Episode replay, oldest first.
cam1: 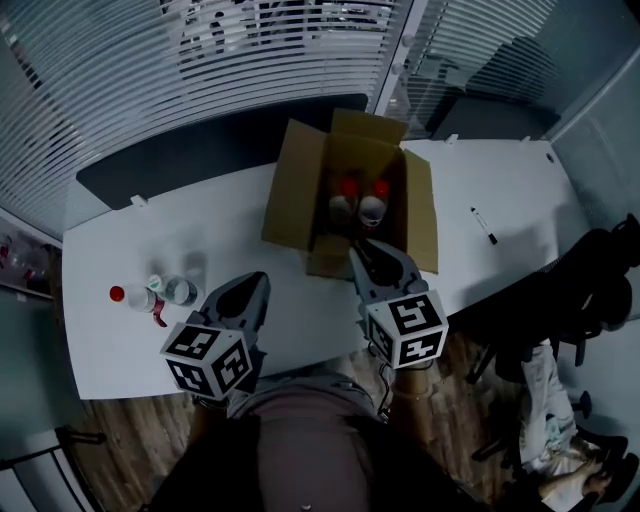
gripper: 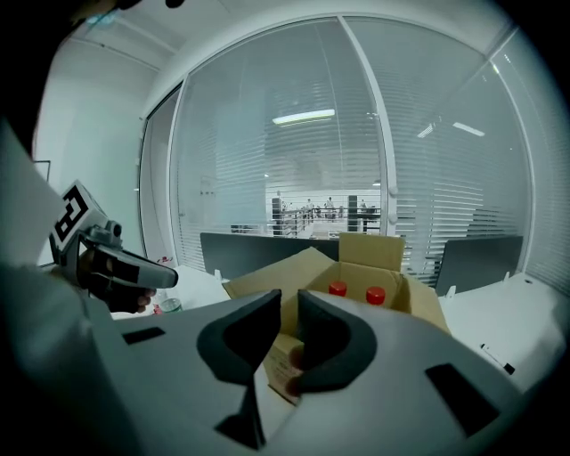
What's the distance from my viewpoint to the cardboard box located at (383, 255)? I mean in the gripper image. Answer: It's about 28.8 cm away.
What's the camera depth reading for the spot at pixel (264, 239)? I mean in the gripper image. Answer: The depth is 53.7 cm.
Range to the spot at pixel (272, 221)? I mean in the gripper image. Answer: The camera is 60.2 cm from the spot at pixel (272, 221).
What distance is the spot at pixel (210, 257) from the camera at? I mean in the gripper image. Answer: The camera is 65.1 cm from the spot at pixel (210, 257).
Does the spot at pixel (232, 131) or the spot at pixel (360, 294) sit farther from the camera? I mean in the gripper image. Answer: I think the spot at pixel (232, 131).
